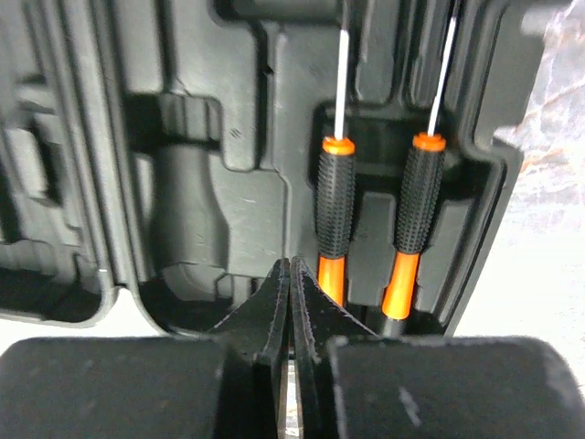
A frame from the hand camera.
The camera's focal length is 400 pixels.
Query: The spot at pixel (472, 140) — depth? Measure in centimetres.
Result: 12.7 centimetres from the camera.
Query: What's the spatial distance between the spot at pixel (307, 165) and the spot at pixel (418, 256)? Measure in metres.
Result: The distance is about 0.057 metres.
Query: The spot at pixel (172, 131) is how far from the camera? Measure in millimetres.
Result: Estimated at 169 millimetres.
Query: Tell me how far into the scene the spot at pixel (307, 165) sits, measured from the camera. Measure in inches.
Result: Approximately 5.8 inches.
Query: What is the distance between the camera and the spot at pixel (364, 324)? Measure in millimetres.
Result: Its depth is about 180 millimetres.
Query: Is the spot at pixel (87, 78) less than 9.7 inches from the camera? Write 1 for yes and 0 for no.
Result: 1
